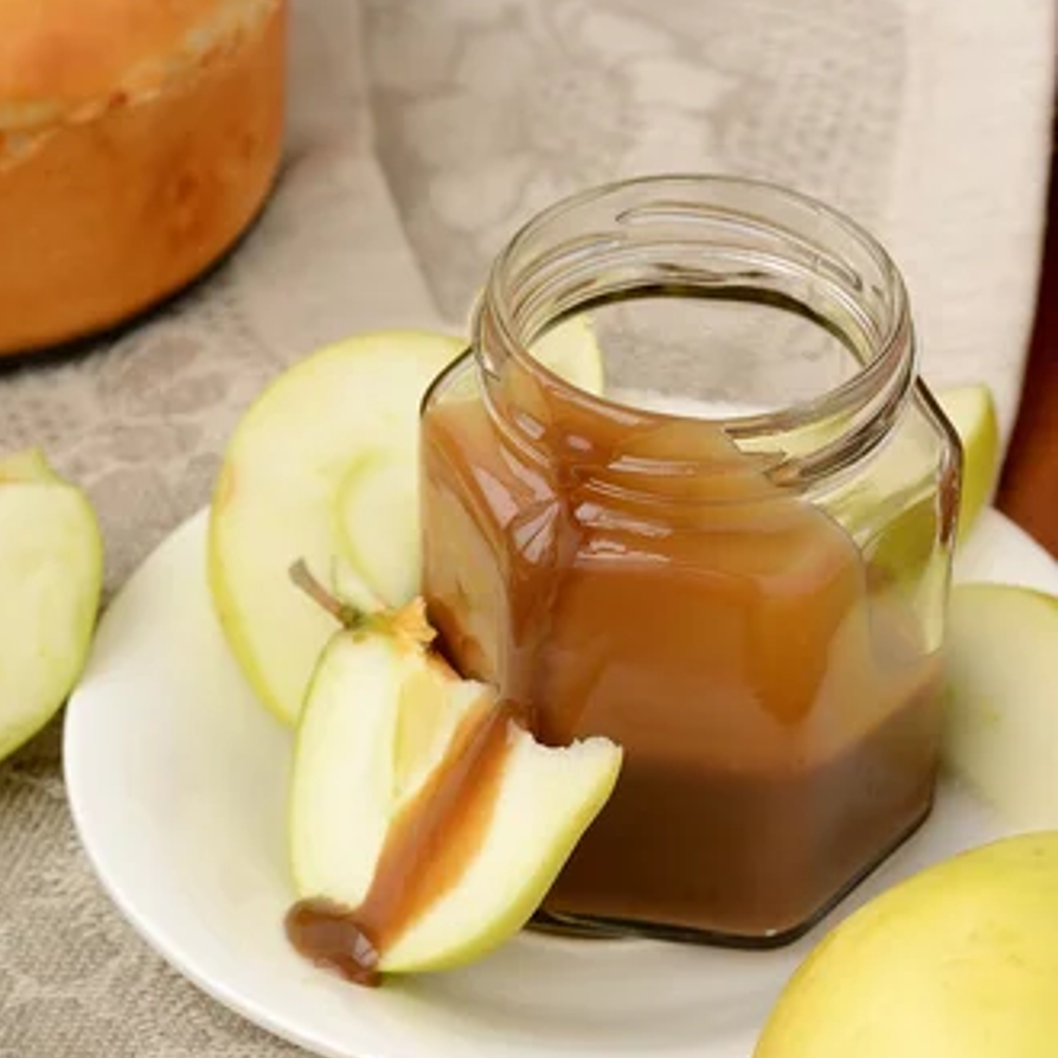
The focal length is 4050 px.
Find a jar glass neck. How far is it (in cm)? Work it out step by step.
Location: (719, 270)
Opposite edges: (492, 270), (912, 357)
Size in the image = √((912 - 492)² + (357 - 270)²) = 429 px
Physical size ≈ 5.5 cm
Depth = focal length × physical size / size in the image = 4050 × 5.5 / 429 = 51.9 cm
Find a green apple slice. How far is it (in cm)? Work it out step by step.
Location: (306, 492)
Opposite edges: (238, 662), (376, 331)
Size in the image = √((376 - 238)² + (662 - 331)²) = 359 px
Physical size ≈ 4.8 cm
Depth = focal length × physical size / size in the image = 4050 × 4.8 / 359 = 54.2 cm
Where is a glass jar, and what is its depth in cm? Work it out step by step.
Location: (703, 543)
Opposite edges: (652, 177), (755, 940)
Size in the image = √((755 - 652)² + (940 - 177)²) = 770 px
Physical size ≈ 9.4 cm
Depth = focal length × physical size / size in the image = 4050 × 9.4 / 770 = 49.4 cm
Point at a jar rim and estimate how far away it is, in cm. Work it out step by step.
Location: (745, 428)
Opposite edges: (511, 238), (908, 386)
Size in the image = √((908 - 511)² + (386 - 238)²) = 424 px
Physical size ≈ 5.1 cm
Depth = focal length × physical size / size in the image = 4050 × 5.1 / 424 = 48.7 cm
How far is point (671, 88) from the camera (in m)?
0.704
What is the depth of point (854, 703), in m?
0.494
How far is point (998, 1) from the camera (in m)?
0.691
